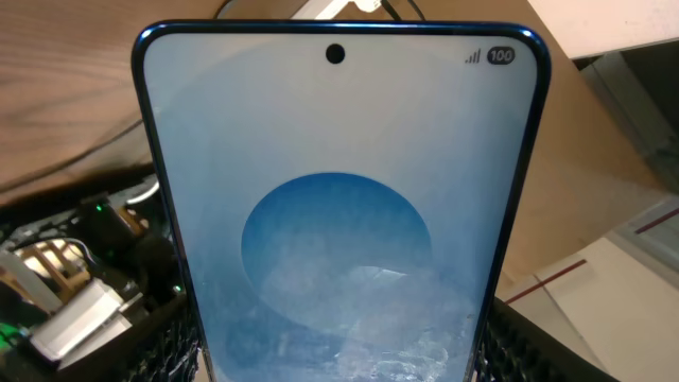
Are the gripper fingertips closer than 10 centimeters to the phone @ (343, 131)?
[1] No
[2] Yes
2
